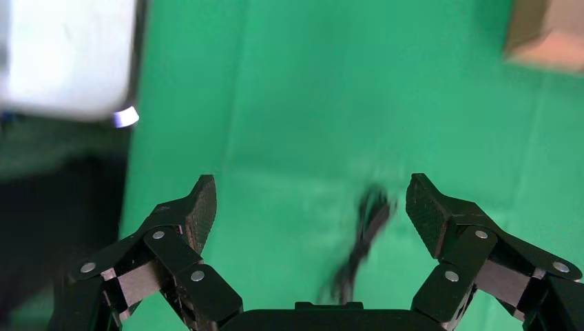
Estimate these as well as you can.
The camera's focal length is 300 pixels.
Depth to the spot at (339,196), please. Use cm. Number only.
32.5
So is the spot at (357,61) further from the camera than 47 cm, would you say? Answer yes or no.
No.
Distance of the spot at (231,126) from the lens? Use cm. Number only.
31.1
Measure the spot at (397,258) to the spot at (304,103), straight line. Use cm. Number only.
20.0
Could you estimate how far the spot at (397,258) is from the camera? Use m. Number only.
0.335
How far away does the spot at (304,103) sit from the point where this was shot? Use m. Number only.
0.316
